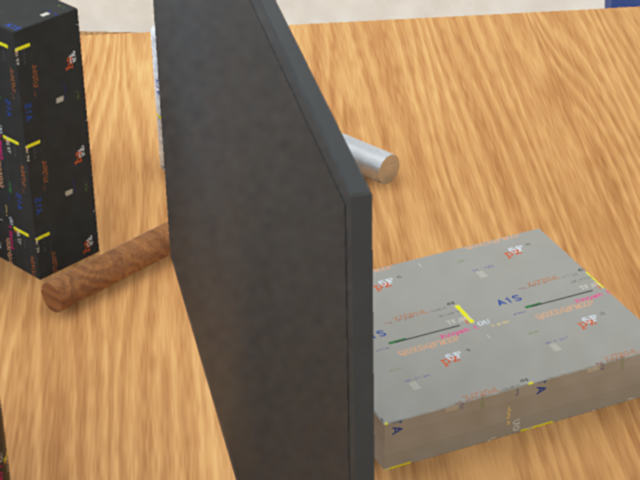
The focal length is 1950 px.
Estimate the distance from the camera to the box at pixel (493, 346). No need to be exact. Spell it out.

five feet

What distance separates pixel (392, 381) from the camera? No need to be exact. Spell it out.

four feet

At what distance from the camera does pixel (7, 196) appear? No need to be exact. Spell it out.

five feet

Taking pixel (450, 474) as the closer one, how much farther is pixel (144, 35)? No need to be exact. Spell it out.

two feet

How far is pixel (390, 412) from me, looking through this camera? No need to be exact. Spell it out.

four feet

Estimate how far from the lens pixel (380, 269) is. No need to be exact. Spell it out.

five feet

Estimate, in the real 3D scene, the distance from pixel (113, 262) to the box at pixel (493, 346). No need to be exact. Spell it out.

one foot

